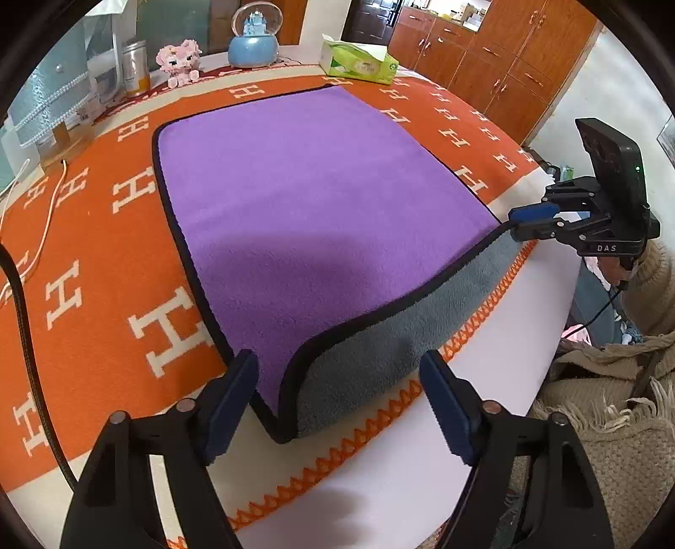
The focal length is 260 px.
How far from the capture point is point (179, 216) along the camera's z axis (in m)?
0.16

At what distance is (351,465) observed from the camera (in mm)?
120

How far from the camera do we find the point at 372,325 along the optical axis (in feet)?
0.48

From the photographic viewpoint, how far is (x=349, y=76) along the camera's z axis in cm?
37.1

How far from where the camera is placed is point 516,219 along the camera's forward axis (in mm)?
210

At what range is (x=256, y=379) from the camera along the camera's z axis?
0.11m

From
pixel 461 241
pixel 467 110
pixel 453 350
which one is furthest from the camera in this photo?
pixel 467 110

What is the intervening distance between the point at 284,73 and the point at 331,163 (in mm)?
311

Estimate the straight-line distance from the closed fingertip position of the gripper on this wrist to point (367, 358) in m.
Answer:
0.02

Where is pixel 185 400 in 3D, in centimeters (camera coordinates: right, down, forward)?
(-5.2, 3.9, 7.2)

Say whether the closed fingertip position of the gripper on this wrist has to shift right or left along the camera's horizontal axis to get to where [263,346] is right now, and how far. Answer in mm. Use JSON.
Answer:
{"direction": "left", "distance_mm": 40}

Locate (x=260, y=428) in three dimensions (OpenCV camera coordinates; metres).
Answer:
(-0.040, 0.076, 0.121)

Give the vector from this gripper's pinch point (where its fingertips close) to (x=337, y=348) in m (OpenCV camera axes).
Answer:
(0.001, -0.003, 0.002)

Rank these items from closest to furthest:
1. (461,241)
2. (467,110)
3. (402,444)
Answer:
(402,444)
(461,241)
(467,110)

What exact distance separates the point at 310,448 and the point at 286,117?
1.024 ft

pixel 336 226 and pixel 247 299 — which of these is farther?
pixel 336 226

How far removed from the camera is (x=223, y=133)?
0.711 feet

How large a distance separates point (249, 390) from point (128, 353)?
0.09 meters

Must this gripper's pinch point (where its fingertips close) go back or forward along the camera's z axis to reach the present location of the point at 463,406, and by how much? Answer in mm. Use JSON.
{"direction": "back", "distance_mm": 58}

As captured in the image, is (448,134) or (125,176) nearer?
(125,176)

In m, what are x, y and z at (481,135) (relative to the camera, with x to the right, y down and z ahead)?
(0.286, -0.295, 0.387)

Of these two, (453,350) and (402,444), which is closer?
(402,444)

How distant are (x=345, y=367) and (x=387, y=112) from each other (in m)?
0.36

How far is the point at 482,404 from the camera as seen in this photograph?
0.07m

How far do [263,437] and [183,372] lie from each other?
0.190ft

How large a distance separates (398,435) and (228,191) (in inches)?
8.21

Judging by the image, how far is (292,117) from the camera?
25.1 centimetres
